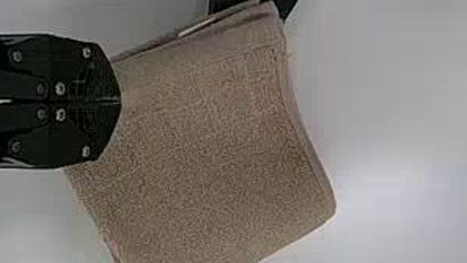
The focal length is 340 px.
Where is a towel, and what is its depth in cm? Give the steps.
Position in the image: (205, 191)
Edge pixels: (84, 201), (299, 117)
Apparent size = √((299 − 84)² + (201 − 117)²) = 231 px
Physical size ≈ 15.7 cm
Distance from the camera = focal length × physical size ÷ apparent size = 340 × 15.7 ÷ 231 = 23.1 cm
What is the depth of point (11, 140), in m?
0.12
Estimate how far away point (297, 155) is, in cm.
26.0
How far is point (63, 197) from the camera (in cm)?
25.3
